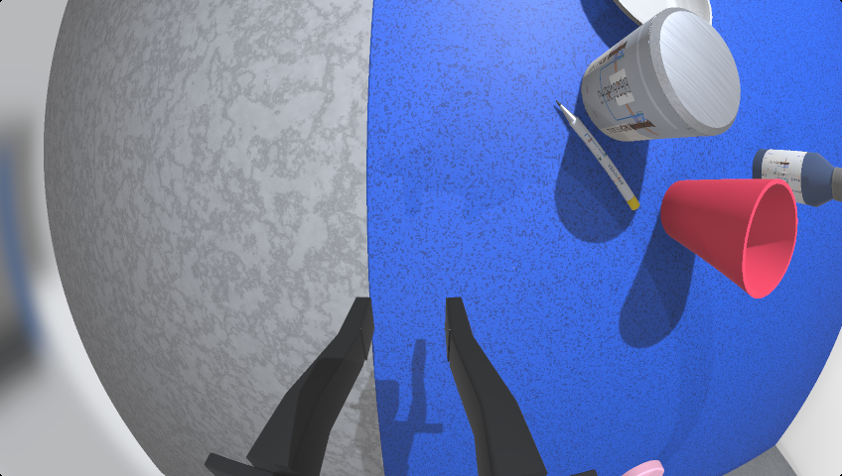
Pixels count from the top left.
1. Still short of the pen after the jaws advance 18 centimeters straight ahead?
no
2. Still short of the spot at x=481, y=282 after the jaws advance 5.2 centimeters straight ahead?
yes
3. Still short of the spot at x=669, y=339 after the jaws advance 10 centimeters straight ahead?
no
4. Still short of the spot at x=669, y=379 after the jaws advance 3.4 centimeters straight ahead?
yes
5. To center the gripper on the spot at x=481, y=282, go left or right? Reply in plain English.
Right, no doubt.
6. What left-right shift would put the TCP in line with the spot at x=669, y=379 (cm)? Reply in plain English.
Looks like 30.5 centimeters to the right.
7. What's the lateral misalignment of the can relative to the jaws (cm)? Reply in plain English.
It comes to 12.4 centimeters to the right.
